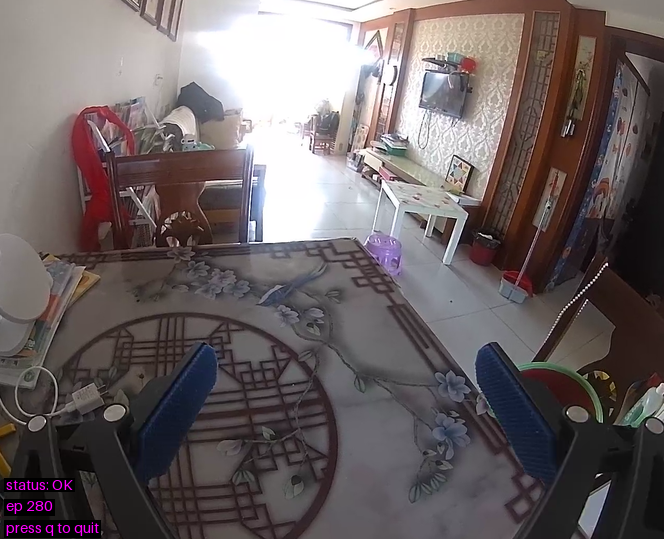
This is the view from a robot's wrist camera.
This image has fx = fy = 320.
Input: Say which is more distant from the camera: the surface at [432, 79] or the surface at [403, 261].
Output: the surface at [432, 79]
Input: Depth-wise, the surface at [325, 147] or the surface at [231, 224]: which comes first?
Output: the surface at [231, 224]
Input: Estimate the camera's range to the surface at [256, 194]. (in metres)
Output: 2.08 metres
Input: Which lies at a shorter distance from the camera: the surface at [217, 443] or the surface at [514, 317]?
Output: the surface at [217, 443]
